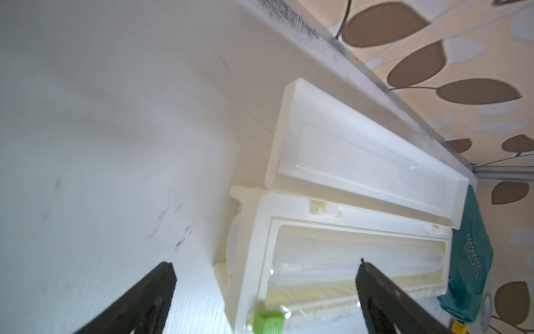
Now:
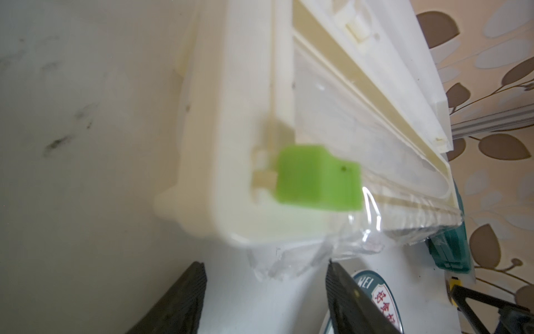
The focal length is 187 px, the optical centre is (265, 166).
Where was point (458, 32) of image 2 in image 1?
[520, 97]
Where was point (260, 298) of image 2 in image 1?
hidden
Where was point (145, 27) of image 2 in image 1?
[215, 172]
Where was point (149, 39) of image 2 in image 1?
[217, 178]
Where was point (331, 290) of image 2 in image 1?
on the gripper
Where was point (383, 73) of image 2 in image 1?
[349, 224]
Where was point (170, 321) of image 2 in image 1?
on the gripper
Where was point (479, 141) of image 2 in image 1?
out of view
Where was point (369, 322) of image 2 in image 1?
on the gripper
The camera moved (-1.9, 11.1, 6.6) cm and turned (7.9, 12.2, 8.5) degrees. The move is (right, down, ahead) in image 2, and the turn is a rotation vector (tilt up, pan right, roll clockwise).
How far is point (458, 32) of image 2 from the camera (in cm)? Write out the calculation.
In image 1: (520, 97)
Lens distortion: small, but non-square pixels can throw off triangulation
Depth: about 33.0 cm
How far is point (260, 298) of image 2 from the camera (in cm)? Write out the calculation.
In image 1: hidden, so can't triangulate
Depth: about 12.0 cm
